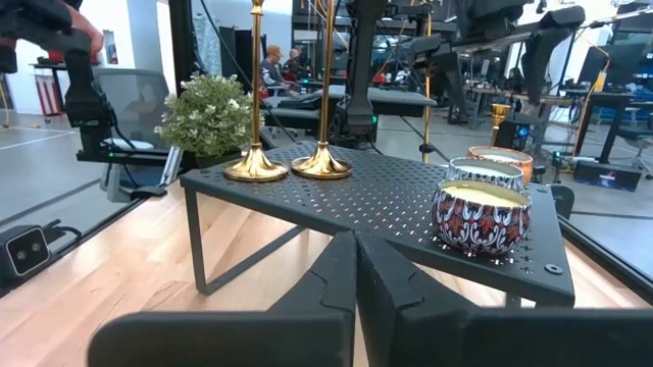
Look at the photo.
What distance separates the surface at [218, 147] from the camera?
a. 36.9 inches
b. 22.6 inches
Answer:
b
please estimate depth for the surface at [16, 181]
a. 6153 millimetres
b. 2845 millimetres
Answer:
b
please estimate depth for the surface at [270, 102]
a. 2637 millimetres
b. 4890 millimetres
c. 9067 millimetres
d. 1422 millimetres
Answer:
d
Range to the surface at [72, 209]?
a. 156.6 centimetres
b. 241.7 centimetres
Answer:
b
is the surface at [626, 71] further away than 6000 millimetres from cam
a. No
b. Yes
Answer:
a
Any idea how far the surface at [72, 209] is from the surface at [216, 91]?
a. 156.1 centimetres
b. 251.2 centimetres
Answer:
b
